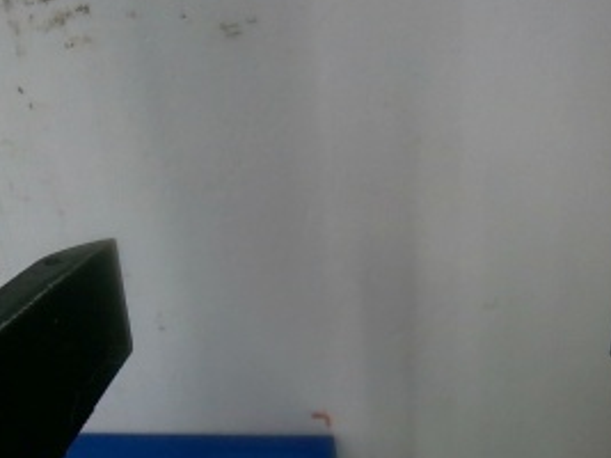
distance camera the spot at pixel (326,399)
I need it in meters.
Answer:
0.249
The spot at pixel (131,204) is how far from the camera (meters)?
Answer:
0.237
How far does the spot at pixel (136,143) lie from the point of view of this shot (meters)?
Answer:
0.229
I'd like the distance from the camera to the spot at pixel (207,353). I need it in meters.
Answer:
0.252
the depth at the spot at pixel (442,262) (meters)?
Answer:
0.222
